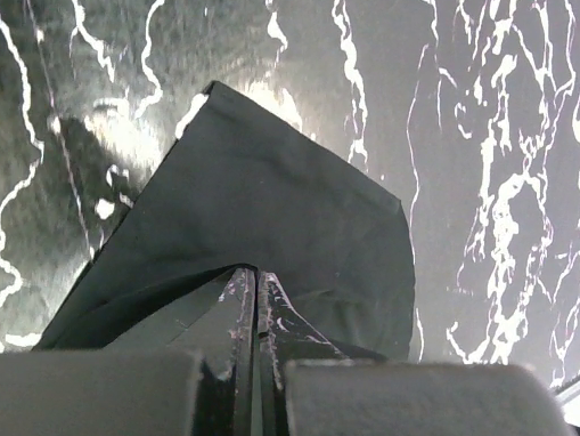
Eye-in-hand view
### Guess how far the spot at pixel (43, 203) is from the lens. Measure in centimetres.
15.9 cm or so.

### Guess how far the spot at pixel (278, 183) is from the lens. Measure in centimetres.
20.6 cm or so.

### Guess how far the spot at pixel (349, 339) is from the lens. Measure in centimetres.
25.6 cm or so.

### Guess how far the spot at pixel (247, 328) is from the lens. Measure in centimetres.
9.3 cm or so.

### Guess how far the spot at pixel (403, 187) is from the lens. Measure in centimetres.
24.9 cm or so.

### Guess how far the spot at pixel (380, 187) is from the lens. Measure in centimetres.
24.0 cm or so.

